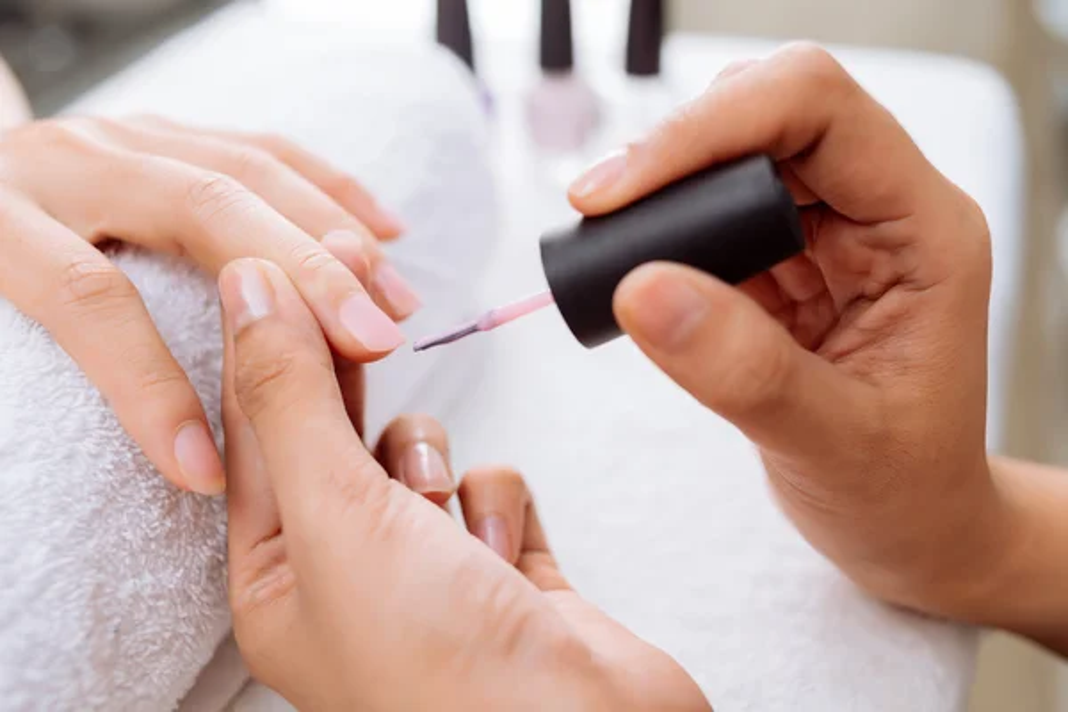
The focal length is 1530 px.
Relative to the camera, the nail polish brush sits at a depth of 9.4 inches.
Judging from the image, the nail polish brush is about 2.5 inches long.
